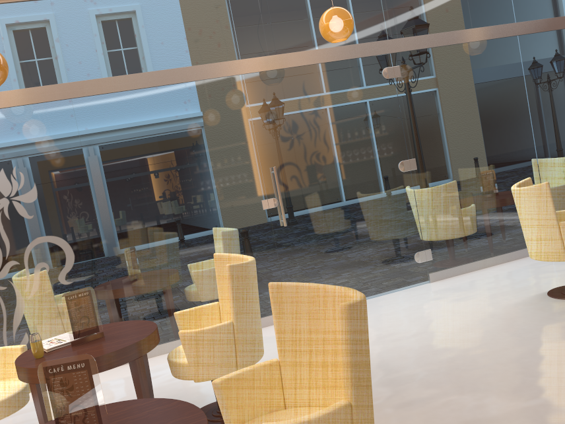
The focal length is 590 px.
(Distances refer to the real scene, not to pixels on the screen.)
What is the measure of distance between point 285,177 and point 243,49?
52.3 inches

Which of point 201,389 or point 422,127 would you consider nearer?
point 201,389

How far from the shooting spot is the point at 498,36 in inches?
262

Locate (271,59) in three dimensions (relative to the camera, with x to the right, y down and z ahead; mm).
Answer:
(-110, -1519, 5827)

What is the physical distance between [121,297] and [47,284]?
2.18 ft

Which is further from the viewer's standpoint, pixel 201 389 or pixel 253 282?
pixel 201 389

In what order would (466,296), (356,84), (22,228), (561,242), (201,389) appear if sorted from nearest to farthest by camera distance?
(201,389)
(561,242)
(22,228)
(466,296)
(356,84)

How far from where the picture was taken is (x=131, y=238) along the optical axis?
5426 mm

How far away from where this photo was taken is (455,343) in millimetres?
4408

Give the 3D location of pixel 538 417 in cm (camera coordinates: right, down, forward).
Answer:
(133, 107, 308)

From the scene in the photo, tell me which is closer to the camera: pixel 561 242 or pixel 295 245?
pixel 561 242

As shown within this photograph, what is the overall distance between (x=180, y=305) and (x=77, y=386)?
3.59m

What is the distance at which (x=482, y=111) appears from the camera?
6.61m

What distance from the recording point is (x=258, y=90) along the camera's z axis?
5.80 meters

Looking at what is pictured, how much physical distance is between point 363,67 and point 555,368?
361 centimetres

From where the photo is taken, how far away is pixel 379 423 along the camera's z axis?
3.32 metres

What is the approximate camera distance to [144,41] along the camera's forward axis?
5447 mm

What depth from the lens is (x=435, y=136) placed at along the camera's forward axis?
21.1ft

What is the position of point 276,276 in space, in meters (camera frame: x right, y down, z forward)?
(-0.06, 0.65, 5.87)

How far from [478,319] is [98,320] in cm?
302

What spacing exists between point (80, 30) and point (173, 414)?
4.15 meters

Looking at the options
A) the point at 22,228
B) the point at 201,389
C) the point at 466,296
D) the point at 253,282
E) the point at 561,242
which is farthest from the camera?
the point at 466,296

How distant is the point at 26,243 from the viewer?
5145 mm
